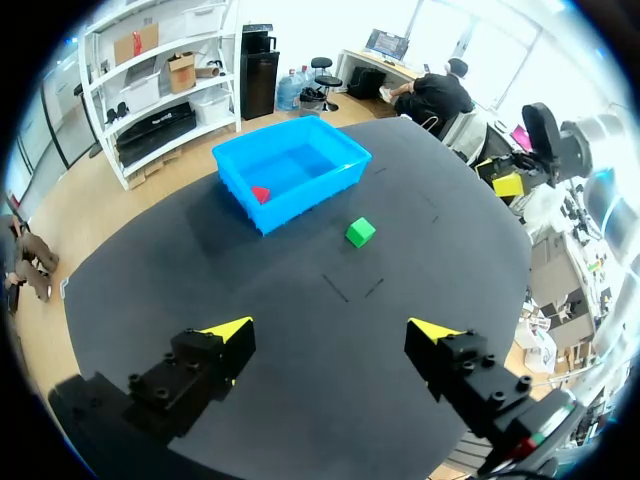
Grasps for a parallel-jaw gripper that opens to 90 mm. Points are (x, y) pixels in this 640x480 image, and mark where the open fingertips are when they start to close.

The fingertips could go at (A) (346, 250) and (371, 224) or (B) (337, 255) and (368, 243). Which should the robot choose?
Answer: A

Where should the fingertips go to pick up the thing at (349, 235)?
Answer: [[335, 229], [381, 242]]

